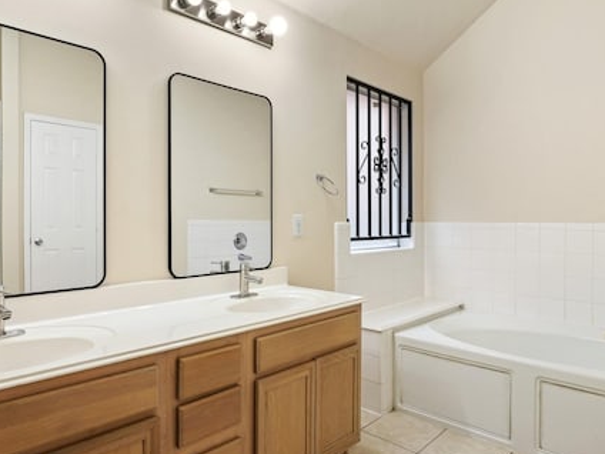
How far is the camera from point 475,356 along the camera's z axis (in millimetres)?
2432

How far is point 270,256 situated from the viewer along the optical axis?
237 centimetres

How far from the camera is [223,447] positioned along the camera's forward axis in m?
1.50

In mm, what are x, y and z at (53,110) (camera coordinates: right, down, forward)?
(-909, -425, 1555)

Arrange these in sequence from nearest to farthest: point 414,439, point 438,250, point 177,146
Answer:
1. point 177,146
2. point 414,439
3. point 438,250

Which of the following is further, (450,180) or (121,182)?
(450,180)

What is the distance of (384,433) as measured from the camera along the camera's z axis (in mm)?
2458

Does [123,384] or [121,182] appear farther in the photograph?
[121,182]

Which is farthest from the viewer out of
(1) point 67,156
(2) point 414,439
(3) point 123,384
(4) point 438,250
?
(4) point 438,250

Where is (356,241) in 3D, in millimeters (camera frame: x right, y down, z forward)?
(380, 103, 3161)

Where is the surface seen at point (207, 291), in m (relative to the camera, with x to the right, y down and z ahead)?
(-0.44, 0.30, 2.05)

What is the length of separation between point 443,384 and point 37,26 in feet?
8.52

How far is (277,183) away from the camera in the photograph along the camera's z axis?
7.93ft

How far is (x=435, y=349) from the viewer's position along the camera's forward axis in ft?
8.49

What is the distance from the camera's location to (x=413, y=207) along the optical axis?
11.6 ft

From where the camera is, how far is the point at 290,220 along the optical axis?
2.49 m

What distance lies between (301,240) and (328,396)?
92cm

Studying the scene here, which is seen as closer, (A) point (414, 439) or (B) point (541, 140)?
(A) point (414, 439)

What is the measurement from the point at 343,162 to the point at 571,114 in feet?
5.11

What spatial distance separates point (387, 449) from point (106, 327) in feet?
5.16

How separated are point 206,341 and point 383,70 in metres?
2.47

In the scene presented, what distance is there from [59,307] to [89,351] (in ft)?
1.55

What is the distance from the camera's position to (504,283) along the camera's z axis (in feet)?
10.7
